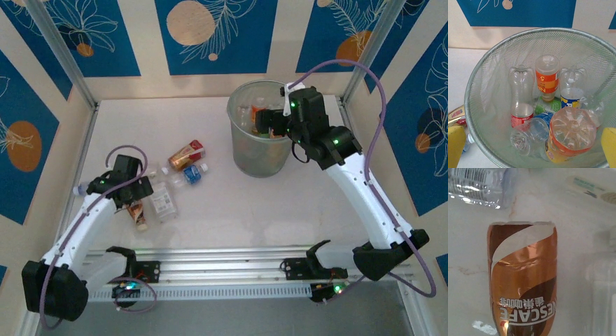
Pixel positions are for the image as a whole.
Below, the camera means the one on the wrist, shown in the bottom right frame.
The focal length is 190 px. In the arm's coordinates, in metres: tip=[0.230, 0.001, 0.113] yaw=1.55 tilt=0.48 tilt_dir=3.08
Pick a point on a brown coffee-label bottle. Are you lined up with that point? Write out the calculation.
Brown coffee-label bottle: pixel (522, 297)
Spot straight below the gripper: (534, 304)
Gap right in the image ≈ -0.009 m
Gap up in the image ≈ 0.005 m
Image right, in the arm's axes = (cos(yaw), sin(yaw)) = (cos(1.55), sin(1.55)) = (0.021, 1.000)
Image up, in the arm's axes = (-sin(yaw), cos(yaw)) = (-1.000, 0.021)
Move = gap right × image right + gap up × image up = -0.009 × (0.021, 1.000) + 0.005 × (-1.000, 0.021) = (-0.005, -0.009) m
Target = tip + move = (0.230, 0.001) + (-0.005, -0.009) = (0.225, -0.008) m
Length of the move = √((-0.005)² + (-0.009)²) = 0.010 m
Lined up (within 0.02 m)? 0.010 < 0.02, so yes
